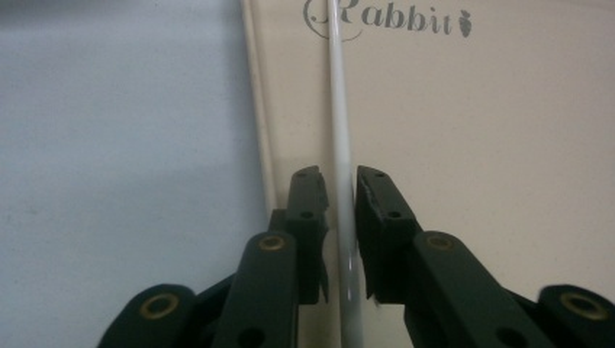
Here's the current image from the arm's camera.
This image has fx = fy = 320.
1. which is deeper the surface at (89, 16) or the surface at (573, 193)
the surface at (573, 193)
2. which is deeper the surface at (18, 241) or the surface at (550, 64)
the surface at (550, 64)
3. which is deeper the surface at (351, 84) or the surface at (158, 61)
the surface at (351, 84)
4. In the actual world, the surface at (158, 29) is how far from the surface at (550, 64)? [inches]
about 8.4 inches
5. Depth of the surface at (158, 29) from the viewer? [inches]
about 4.8 inches
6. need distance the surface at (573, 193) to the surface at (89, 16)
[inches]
about 9.1 inches
